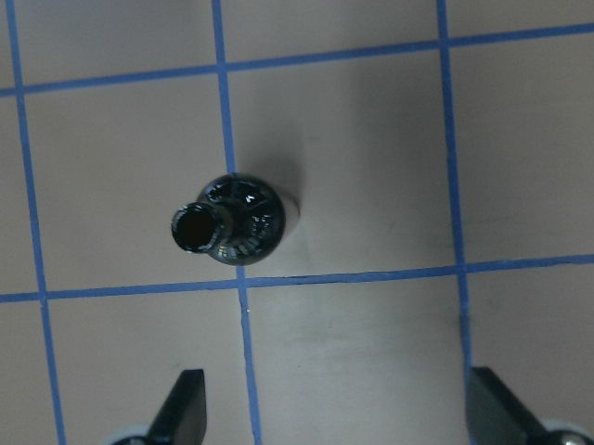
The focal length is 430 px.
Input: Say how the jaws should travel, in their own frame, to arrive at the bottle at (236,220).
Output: 0.052 meters to the left, 0.048 meters up, 0.112 meters forward.
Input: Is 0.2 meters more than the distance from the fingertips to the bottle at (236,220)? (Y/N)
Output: Y.
